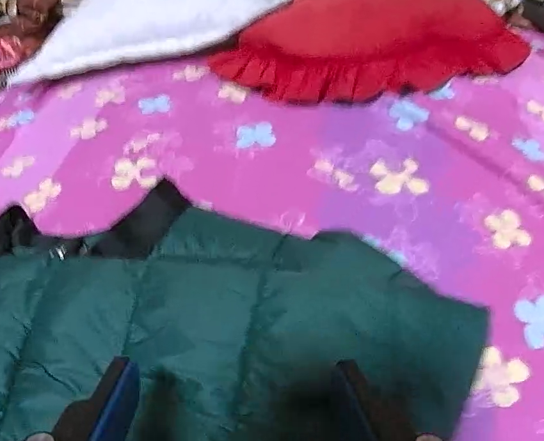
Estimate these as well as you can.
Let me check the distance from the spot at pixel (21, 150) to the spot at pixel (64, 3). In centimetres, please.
distance from the spot at pixel (21, 150) to the spot at pixel (64, 3) is roughly 45.4 cm

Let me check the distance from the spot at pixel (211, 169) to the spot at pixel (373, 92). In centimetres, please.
distance from the spot at pixel (211, 169) to the spot at pixel (373, 92) is roughly 17.5 cm

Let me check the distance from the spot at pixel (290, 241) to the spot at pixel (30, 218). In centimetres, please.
distance from the spot at pixel (290, 241) to the spot at pixel (30, 218) is roughly 20.9 cm

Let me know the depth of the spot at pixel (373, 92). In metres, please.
The spot at pixel (373, 92) appears at a camera distance of 0.360 m.

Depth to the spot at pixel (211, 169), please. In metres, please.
The distance from the camera to the spot at pixel (211, 169) is 0.318 m.

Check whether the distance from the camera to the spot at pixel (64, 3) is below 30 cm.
no

